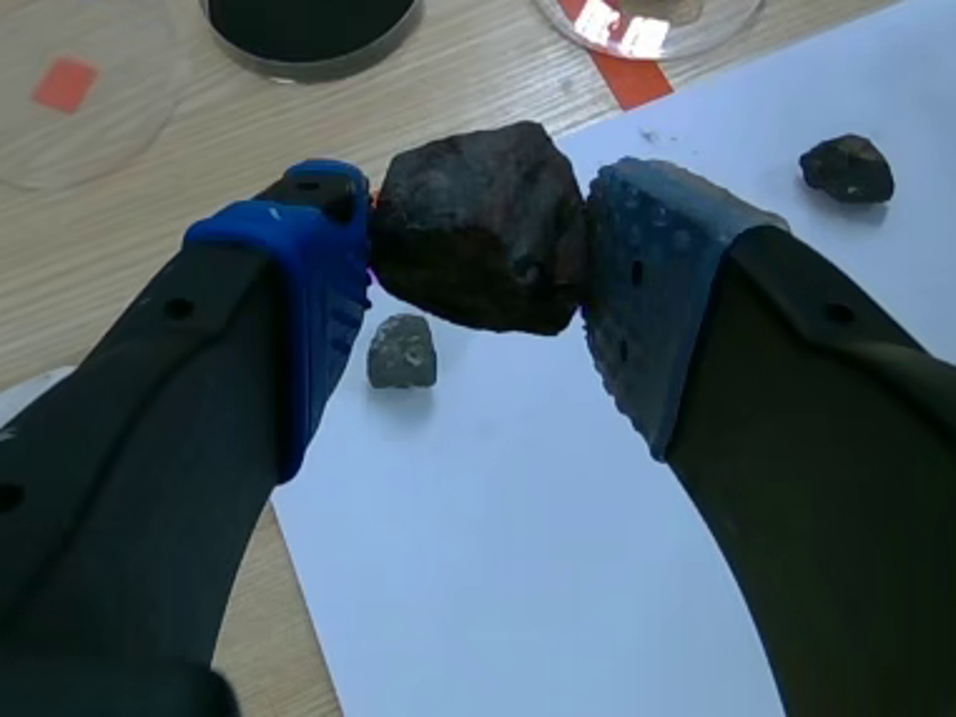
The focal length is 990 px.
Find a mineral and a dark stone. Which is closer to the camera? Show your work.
Mineral: pixel (485, 229), depth ≈ 13.8 cm
Dark stone: pixel (846, 171), depth ≈ 31.1 cm
Comparison: 13.8 < 31.1
Answer: mineral
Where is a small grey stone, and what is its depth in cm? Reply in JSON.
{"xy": [402, 352], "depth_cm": 29.4}
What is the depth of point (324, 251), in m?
0.128
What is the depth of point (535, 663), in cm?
27.2
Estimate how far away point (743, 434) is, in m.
0.112
